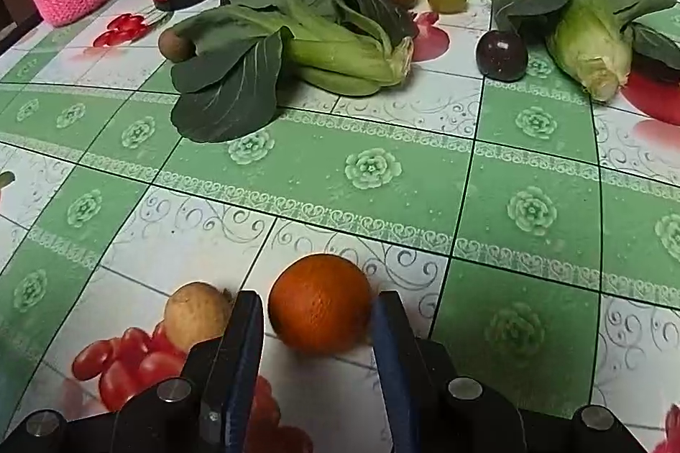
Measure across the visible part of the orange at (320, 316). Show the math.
Physical span ~ 3.0 cm
Edges: (320, 253), (320, 357)
Span in the image = 357 - 253 = 104 px
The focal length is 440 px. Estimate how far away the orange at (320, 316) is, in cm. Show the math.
Distance from the camera = focal length * physical span / span in the image = 440 * 3.0 / 104 = 12.7 cm
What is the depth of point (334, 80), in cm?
20.6
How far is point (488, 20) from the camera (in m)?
0.244
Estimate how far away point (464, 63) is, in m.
0.219
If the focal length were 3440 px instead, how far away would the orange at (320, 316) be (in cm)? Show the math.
Distance from the camera = focal length * physical span / span in the image = 3440 * 3.0 / 104 = 99.2 cm
